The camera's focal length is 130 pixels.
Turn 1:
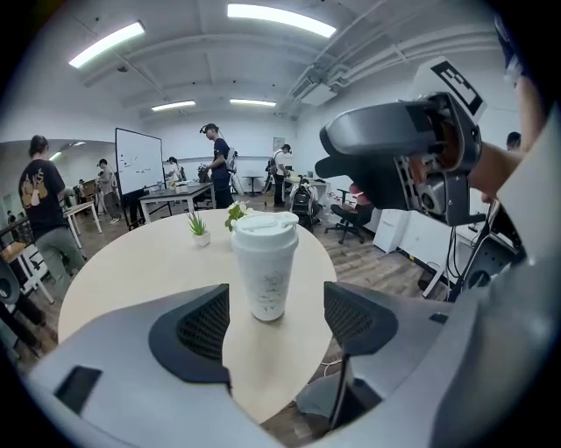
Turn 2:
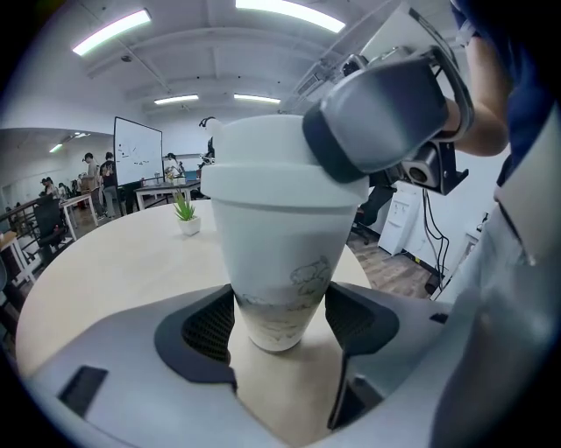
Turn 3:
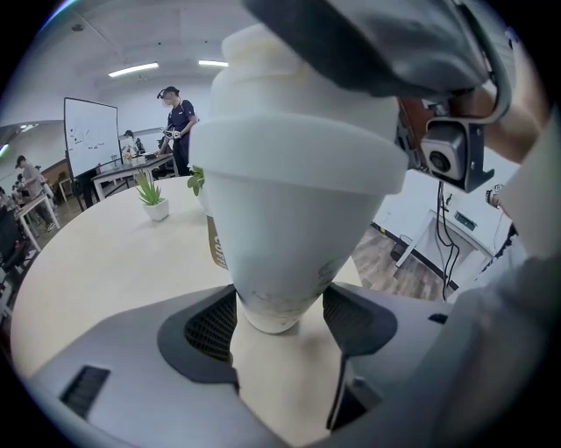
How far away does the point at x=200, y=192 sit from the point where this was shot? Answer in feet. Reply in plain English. That's 0.9 ft.
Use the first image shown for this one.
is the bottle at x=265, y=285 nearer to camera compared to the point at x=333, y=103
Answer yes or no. Yes.
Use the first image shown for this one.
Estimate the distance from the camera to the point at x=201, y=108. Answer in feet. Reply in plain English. 10.4 ft, roughly.
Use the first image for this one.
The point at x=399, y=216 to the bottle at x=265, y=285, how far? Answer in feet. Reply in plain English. Around 6.8 ft.
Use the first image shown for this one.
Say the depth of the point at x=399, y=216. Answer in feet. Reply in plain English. 4.7 ft or so.
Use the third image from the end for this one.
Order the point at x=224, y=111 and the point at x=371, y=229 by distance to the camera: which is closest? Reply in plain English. Going with the point at x=371, y=229.
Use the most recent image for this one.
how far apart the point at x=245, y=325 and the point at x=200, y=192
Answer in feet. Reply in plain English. Best guess: 0.9 ft.
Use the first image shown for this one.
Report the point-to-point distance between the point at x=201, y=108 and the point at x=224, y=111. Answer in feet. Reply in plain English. The distance is about 2.4 ft.
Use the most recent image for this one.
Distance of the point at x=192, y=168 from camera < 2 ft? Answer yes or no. Yes.
